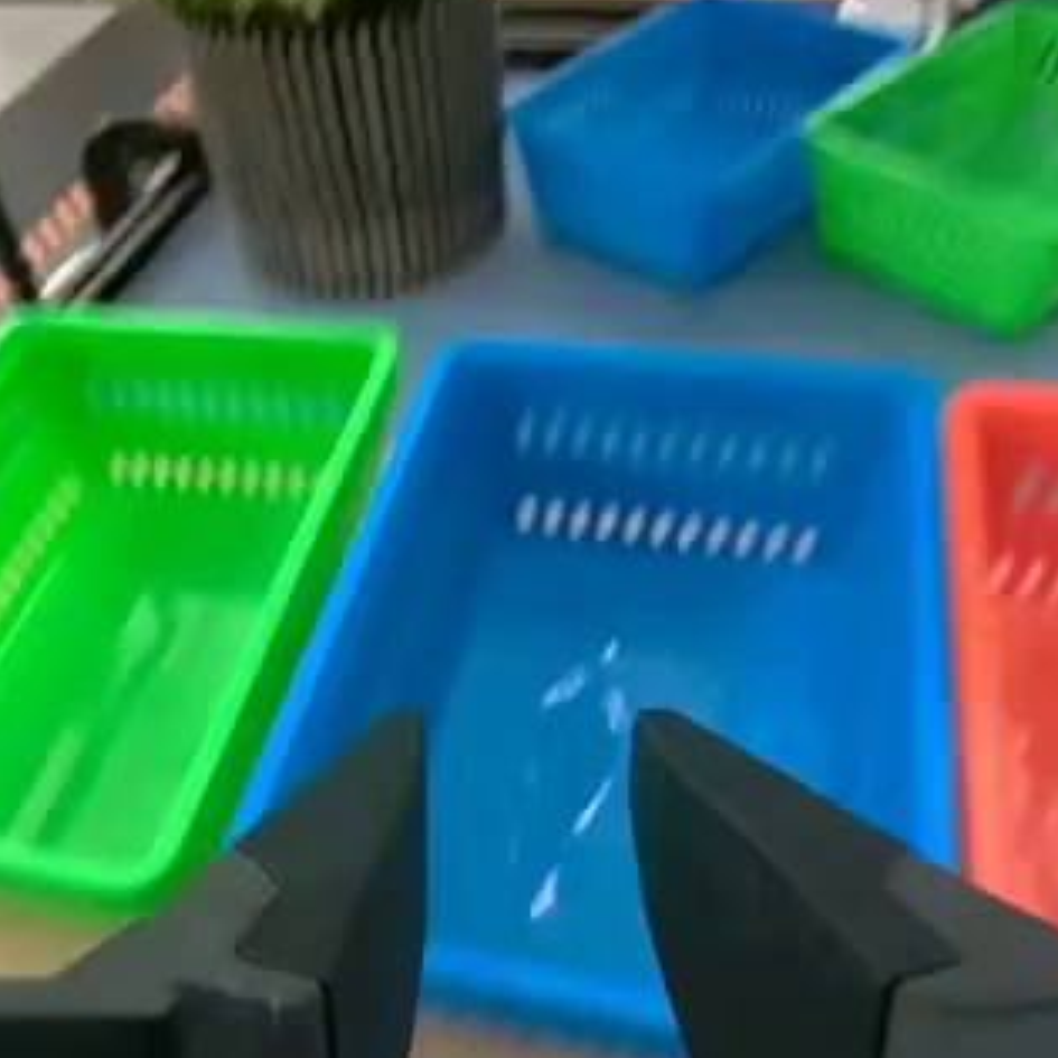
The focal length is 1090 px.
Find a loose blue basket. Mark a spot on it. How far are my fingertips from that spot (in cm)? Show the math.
Where the fingertips would meet: pixel (534, 755), depth ≈ 11.0 cm
Loose blue basket: pixel (696, 119), depth ≈ 52.8 cm
Ahead = object depth − fingertip depth = 52.8 − 11.0 = 41.8 cm
Right of the fingertips ≈ 11.8 cm
Down from the fingertips ≈ -23.6 cm
Total distance = √(ahead² + right² + down²) = √(41.8² + 11.8² + (-23.6)²) = 49.4 cm
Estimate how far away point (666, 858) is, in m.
0.091
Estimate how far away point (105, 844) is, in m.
0.258
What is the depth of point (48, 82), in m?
2.571
